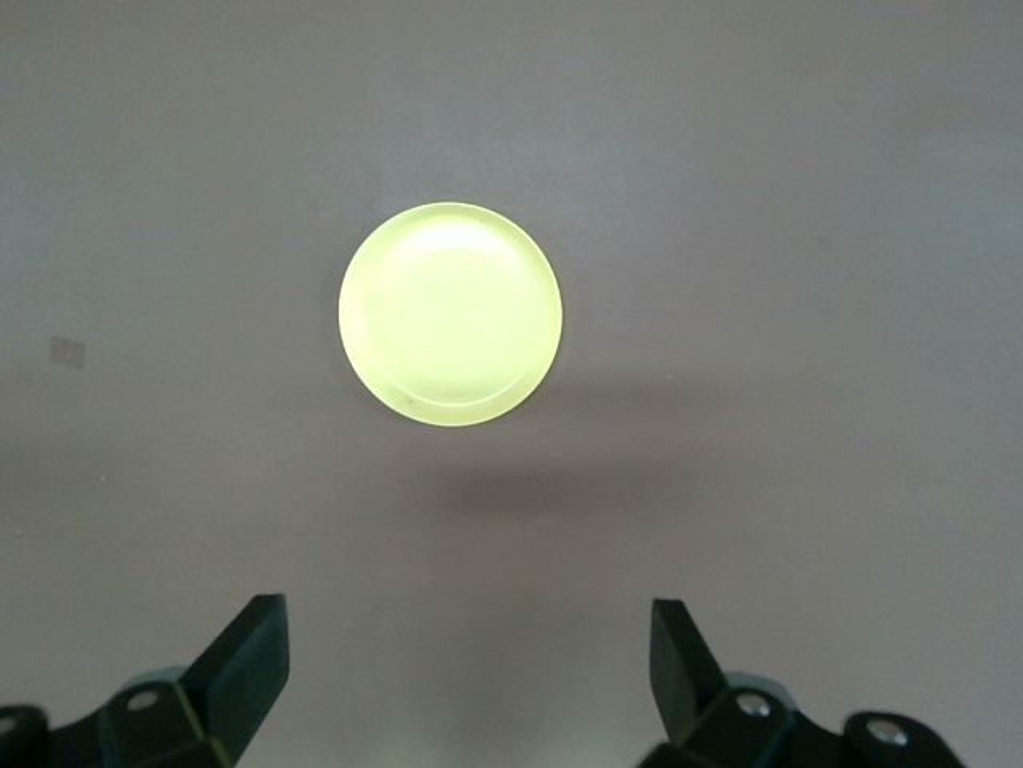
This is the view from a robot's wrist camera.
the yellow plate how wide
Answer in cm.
About 18.8cm
